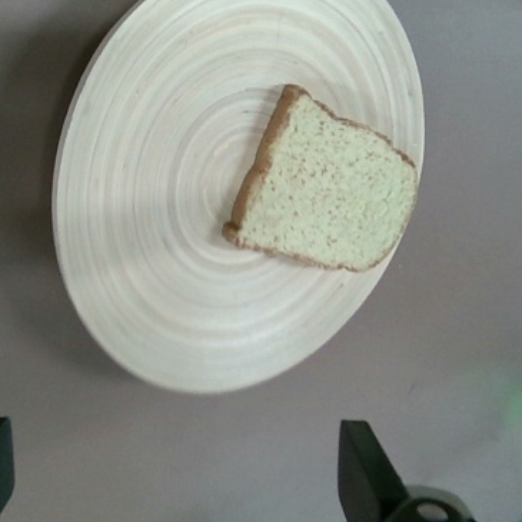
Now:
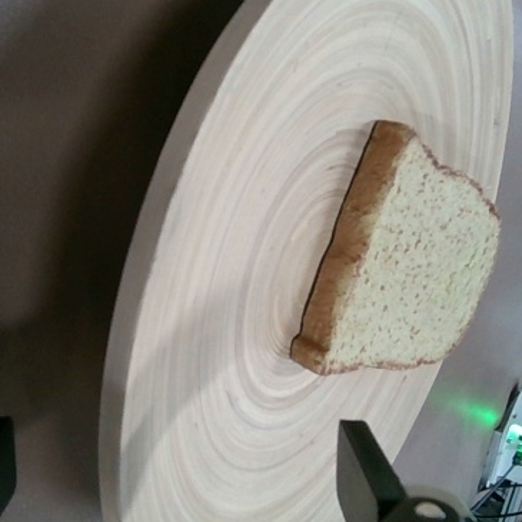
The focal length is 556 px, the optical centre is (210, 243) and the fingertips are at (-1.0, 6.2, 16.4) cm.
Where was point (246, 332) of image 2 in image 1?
[178, 207]
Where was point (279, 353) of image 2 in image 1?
[212, 230]
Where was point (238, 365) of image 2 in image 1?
[173, 228]
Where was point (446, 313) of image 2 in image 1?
[365, 234]
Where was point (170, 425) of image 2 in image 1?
[116, 261]
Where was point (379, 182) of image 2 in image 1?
[279, 122]
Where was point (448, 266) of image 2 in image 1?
[361, 196]
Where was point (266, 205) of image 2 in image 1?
[185, 125]
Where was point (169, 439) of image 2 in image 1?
[116, 270]
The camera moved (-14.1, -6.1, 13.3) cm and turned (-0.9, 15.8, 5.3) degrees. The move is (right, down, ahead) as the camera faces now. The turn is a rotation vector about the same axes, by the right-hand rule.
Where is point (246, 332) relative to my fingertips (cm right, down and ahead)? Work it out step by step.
Match in image 1: (178, 207)
Lens distortion: small
Without the rotation = (178, 207) rotated by (0.9, -15.8, -5.3) degrees = (14, 207)
Parallax in x = 14 - 246 = -232 px
Pixels from centre = 14 - 210 = -196 px
Depth = (focal length × move right - pixels from centre × move ahead) / parallax = (556 × (-14.1) - (-196) × 13.3) / (-232) = (-7839.6 - (-2606.8)) / (-232) = -5232.8 / (-232) = 22.6 cm
Right of the camera = (x - centre x) × depth / focal length = (246 - 210) × 22.6 / 556 = 1.5 cm
Down from the camera = (y - centre y) × depth / focal length = (332 - 243) × 22.6 / 556 = 3.6 cm
From the fingertips = (right, down, depth) - fingertips = (1.5, 3.6, 22.6) - (-1.0, 6.2, 16.4) = (2.5, -2.6, 6.2) cm
Would the fingertips close on that exact spot? no
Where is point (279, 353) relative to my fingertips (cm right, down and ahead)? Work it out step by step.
Match in image 1: (212, 230)
Lens distortion: small
Without the rotation = (212, 230) rotated by (0.9, -15.8, -5.3) degrees = (53, 228)
Parallax in x = 53 - 279 = -226 px
Pixels from centre = 53 - 210 = -157 px
Depth = (focal length × move right - pixels from centre × move ahead) / parallax = (556 × (-14.1) - (-157) × 13.3) / (-226) = (-7839.6 - (-2088.1)) / (-226) = -5751.5 / (-226) = 25.4 cm
Right of the camera = (x - centre x) × depth / focal length = (279 - 210) × 25.4 / 556 = 3.2 cm
Down from the camera = (y - centre y) × depth / focal length = (353 - 243) × 25.4 / 556 = 5.0 cm
From the fingertips = (right, down, depth) - fingertips = (3.2, 5.0, 25.4) - (-1.0, 6.2, 16.4) = (4.2, -1.2, 9.0) cm
Would the fingertips close on that exact spot? no
